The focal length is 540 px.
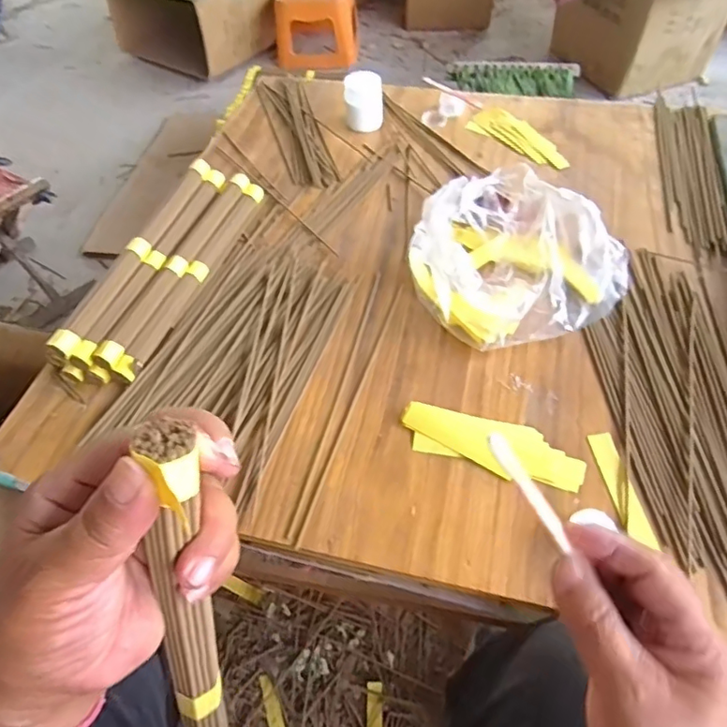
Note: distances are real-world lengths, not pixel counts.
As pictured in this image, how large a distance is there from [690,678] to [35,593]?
0.800 ft

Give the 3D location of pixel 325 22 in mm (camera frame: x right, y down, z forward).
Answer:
(-120, -1083, 1726)

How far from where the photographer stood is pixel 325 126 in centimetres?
82.6

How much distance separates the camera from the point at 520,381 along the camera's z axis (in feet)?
1.779

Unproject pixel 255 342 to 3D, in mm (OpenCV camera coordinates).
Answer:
(-114, -22, 572)

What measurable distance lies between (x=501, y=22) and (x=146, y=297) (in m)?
1.942

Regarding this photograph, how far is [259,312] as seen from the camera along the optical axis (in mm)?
596

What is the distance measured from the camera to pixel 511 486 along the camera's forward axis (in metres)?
0.479

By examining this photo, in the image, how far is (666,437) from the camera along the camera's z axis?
1.599 ft

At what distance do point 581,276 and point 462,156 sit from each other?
29.4cm

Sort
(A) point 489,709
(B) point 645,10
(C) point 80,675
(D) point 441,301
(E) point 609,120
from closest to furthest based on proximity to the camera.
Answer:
(C) point 80,675, (A) point 489,709, (D) point 441,301, (E) point 609,120, (B) point 645,10

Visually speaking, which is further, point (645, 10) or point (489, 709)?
point (645, 10)

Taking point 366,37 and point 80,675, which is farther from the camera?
point 366,37

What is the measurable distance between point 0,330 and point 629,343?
724 mm

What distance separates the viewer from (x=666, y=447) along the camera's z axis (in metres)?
0.482

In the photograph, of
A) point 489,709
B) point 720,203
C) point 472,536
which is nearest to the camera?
point 489,709

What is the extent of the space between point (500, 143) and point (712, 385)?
453mm

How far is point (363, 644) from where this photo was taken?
0.791 metres

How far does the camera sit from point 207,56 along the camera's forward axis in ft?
5.682

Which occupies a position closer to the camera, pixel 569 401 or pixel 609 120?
pixel 569 401

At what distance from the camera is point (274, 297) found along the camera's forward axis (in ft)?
1.995

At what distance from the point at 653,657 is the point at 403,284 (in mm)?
464

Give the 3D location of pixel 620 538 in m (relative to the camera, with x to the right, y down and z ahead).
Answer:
(0.114, 0.078, 0.242)
